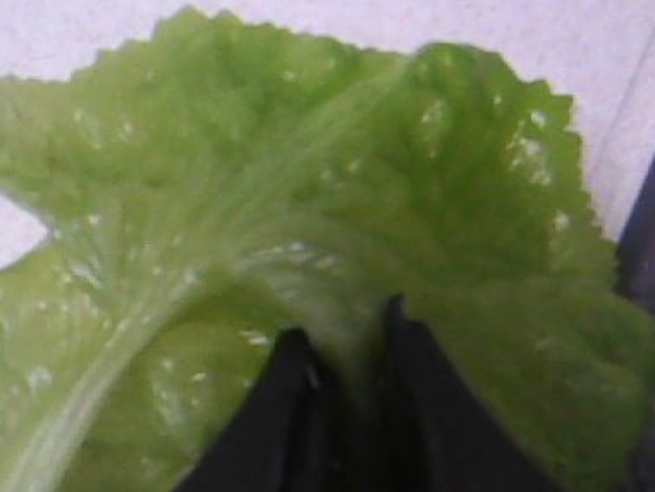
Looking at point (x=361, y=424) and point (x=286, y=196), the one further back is point (x=286, y=196).
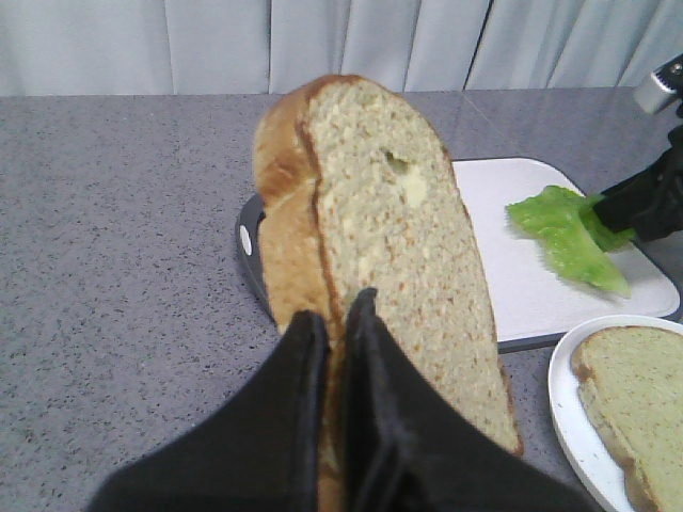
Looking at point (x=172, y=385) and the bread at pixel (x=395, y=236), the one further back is point (x=172, y=385).
